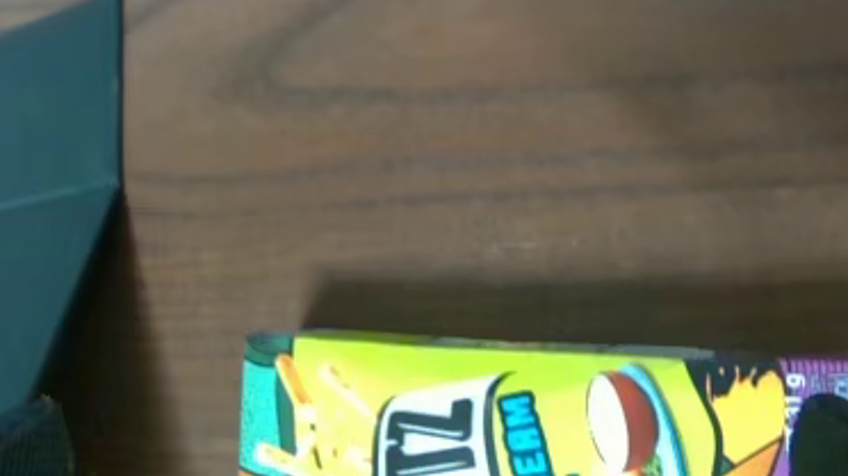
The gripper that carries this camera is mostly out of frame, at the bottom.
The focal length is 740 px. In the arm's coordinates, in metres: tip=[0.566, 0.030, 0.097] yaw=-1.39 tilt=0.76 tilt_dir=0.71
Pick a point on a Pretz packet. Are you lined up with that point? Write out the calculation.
Pretz packet: pixel (468, 470)
Spot straight below the gripper: (566, 410)
Gap right in the picture ≈ -0.023 m
Gap up in the picture ≈ -0.014 m
Picture right, in the arm's axes = (cos(yaw), sin(yaw)) = (cos(-1.39), sin(-1.39)) = (0.180, -0.984)
Picture up, in the arm's axes = (-sin(yaw), cos(yaw)) = (0.984, 0.180)
Move = gap right × picture right + gap up × picture up = -0.023 × (0.180, -0.984) + (-0.014) × (0.984, 0.180) = (-0.018, 0.020) m
New position = tip + move = (0.566, 0.030) + (-0.018, 0.020) = (0.548, 0.050) m
Length of the move = √((-0.018)² + 0.020²) = 0.027 m
Lined up (within 0.02 m)? 0.027 ≥ 0.02, so no
